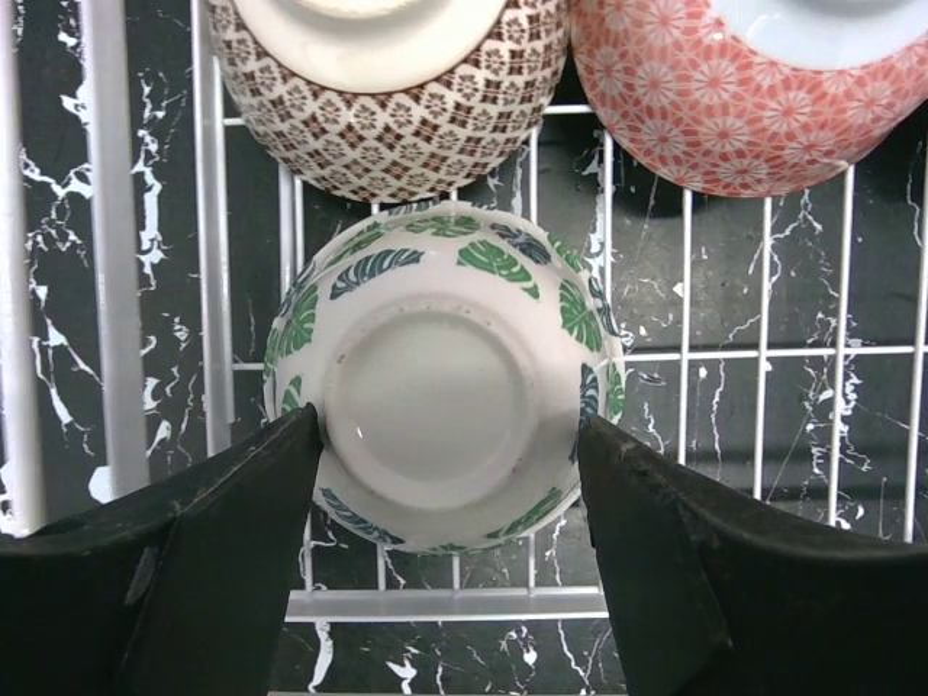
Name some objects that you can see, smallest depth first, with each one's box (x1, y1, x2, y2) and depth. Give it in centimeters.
1. red patterned bowl: [206, 0, 570, 203]; 14.5 cm
2. red patterned bowl: [571, 0, 928, 197]; 15.2 cm
3. brown patterned bowl: [207, 0, 570, 203]; 15.7 cm

